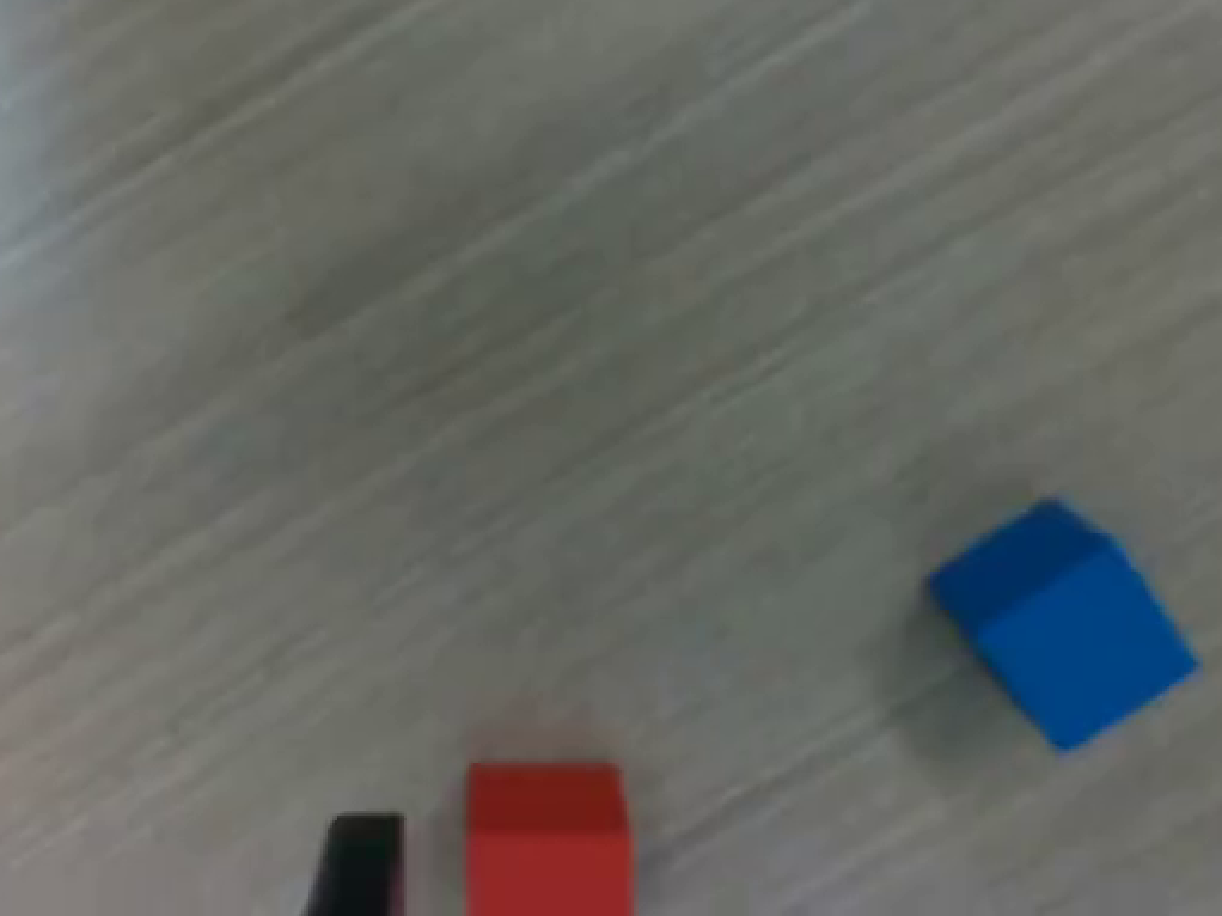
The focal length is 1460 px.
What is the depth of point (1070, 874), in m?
0.255
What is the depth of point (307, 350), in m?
0.238
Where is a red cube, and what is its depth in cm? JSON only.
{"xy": [548, 831], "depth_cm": 22.6}
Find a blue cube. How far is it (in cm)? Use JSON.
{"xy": [1048, 599], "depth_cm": 22.1}
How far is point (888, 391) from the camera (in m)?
0.242
